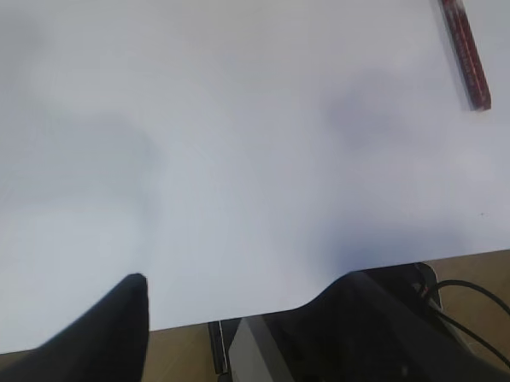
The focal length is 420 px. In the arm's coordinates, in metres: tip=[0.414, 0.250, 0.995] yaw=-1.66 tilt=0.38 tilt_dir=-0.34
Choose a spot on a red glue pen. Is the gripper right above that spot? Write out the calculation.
Red glue pen: at (467, 51)
Going straight down, the gripper lands at: (213, 230)
Error right in the picture ~ 0.214 m
Error up in the picture ~ 0.152 m
Picture right, in the arm's axes = (cos(yaw), sin(yaw)) = (cos(-1.66), sin(-1.66)) = (-0.089, -0.996)
Picture up, in the arm's axes = (-sin(yaw), cos(yaw)) = (0.996, -0.089)
Move = error right * picture right + error up * picture up = 0.214 * (-0.089, -0.996) + 0.152 * (0.996, -0.089) = (0.132, -0.227) m
Goal = tip + move = (0.414, 0.250) + (0.132, -0.227) = (0.546, 0.023) m
Length of the move = sqrt(0.132**2 + (-0.227)**2) = 0.263 m
Lined up (within 0.02 m)? 0.263 >= 0.02, so no
